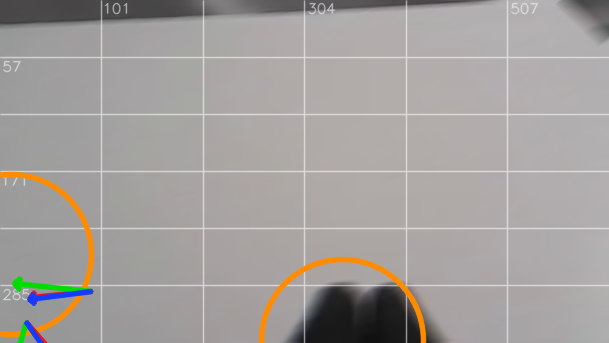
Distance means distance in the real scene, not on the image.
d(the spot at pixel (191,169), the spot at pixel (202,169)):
0.6 centimeters
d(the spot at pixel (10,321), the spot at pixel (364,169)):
21.3 centimeters
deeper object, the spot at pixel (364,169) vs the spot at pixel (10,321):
The spot at pixel (364,169)
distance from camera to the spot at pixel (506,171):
45.4 centimeters
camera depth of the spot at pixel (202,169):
45.6 centimeters
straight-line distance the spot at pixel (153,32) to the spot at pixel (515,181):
33.2 centimeters
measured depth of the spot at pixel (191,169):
45.6 centimeters
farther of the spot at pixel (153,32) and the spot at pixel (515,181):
The spot at pixel (153,32)
